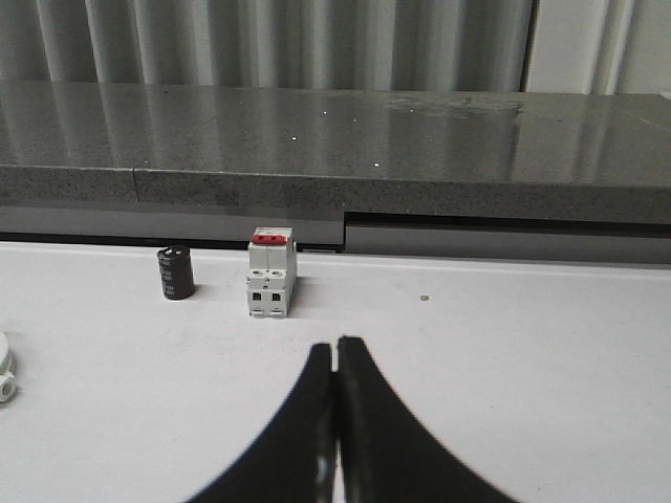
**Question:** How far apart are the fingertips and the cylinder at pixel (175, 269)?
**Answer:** ~15.9 in.

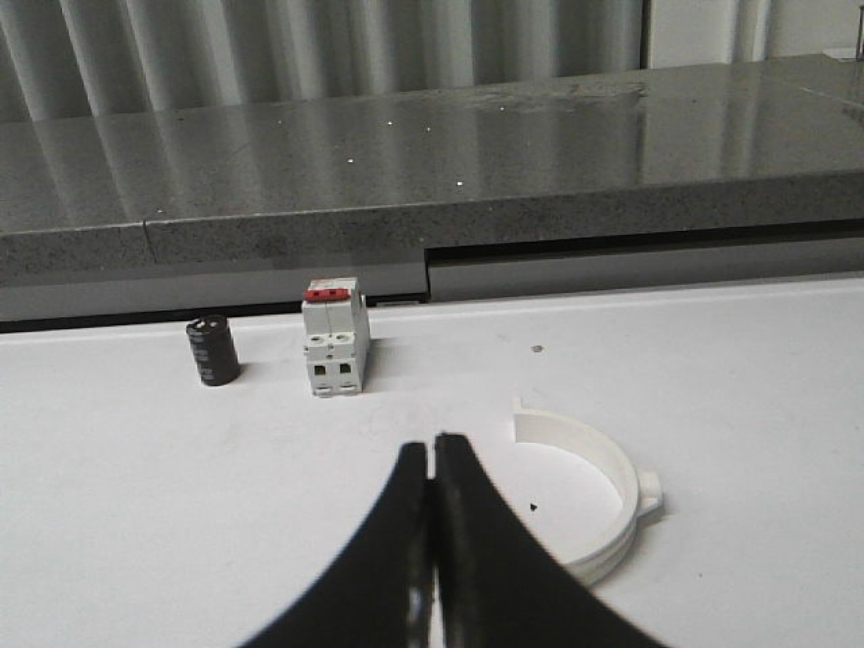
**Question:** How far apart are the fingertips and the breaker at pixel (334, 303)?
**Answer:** ~13.9 in.

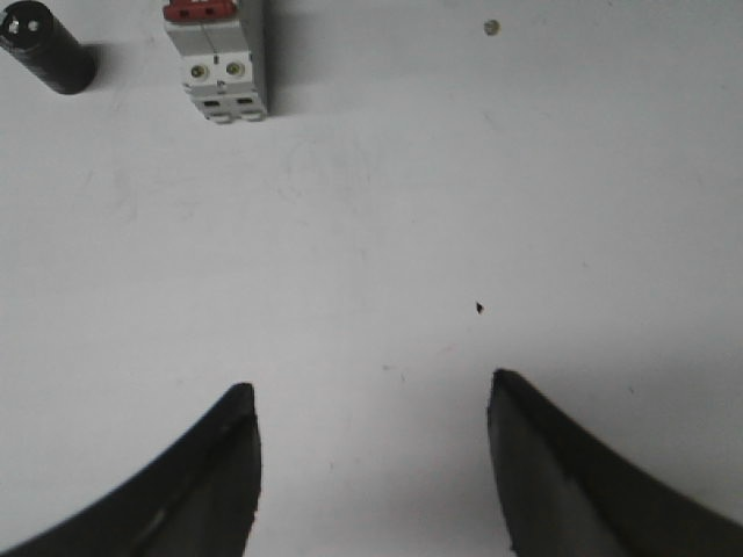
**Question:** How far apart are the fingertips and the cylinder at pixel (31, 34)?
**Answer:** ~11.2 in.

